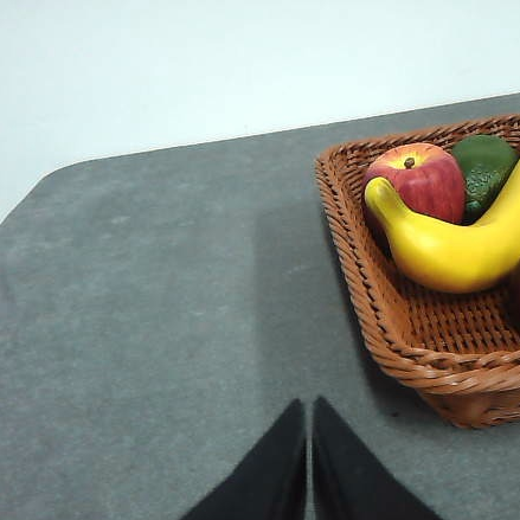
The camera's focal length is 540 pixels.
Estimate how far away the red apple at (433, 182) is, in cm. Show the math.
Physical size: about 6.3 cm
Opposite edges: (382, 155), (464, 199)
Size in pixels = sqrt((464 - 382)^2 + (199 - 155)^2) = 93 px
Depth = focal length * physical size / size in pixels = 540 * 6.3 / 93 = 36.6 cm
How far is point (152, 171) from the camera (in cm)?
64.2
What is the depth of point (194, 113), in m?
0.675
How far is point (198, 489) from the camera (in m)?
0.250
